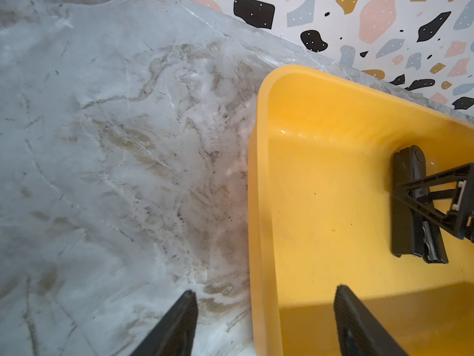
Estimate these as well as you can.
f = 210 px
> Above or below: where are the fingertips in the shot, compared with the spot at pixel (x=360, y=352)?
Above
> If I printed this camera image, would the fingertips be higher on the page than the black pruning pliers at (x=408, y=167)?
No
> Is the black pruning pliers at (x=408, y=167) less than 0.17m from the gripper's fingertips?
No
